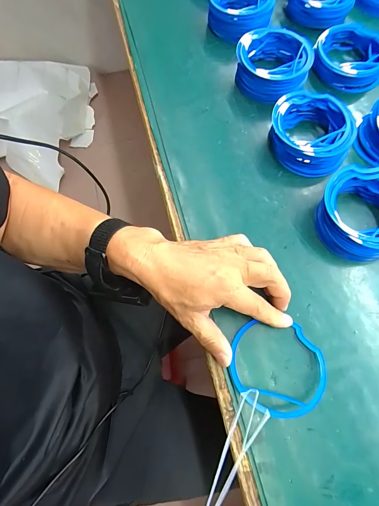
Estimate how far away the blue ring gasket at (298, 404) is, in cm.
28.3
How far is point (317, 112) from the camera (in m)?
0.347
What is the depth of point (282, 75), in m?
0.383
